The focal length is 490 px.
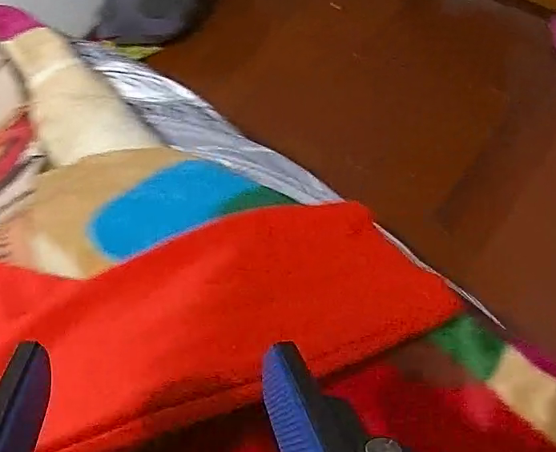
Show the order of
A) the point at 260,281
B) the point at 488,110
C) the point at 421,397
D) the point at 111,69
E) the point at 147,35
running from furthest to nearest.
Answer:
the point at 147,35, the point at 488,110, the point at 111,69, the point at 260,281, the point at 421,397

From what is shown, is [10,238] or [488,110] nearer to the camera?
[10,238]

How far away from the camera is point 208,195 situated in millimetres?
290

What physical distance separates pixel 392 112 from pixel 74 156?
681 mm

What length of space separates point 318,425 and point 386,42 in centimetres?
108.6

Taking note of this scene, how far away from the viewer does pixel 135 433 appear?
0.490 feet

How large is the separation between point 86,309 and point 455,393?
16.8 cm

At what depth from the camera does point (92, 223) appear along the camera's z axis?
0.285 metres

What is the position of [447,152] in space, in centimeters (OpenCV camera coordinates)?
(32.0, -13.2, 87.3)

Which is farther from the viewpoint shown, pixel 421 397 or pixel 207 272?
pixel 207 272

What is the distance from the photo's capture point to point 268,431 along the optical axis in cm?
17.1

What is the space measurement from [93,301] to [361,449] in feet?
0.572

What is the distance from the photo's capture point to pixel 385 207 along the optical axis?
875 mm

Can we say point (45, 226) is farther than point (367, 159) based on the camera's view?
No

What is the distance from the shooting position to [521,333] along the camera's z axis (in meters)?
0.690

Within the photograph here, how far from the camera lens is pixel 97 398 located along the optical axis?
162 millimetres

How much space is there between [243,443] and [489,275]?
682mm

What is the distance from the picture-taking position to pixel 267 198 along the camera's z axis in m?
0.288

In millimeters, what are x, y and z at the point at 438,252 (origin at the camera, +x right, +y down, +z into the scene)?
(273, 42, 801)

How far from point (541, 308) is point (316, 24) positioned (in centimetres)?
83.2

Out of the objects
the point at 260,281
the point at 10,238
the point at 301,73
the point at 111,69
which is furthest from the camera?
the point at 301,73

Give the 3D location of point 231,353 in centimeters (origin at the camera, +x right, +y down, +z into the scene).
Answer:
(-1.6, 4.8, 18.1)

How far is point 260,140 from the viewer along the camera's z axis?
1.054 metres
